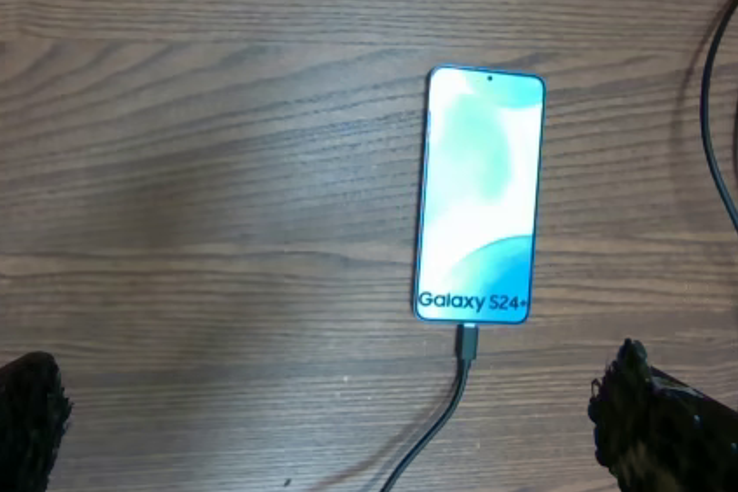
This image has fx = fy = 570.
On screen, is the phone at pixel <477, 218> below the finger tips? no
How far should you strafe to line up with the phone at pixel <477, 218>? 0.084 meters to the right
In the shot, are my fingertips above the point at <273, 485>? yes
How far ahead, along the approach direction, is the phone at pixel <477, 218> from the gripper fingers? ~0.237 meters
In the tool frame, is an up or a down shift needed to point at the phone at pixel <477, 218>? down
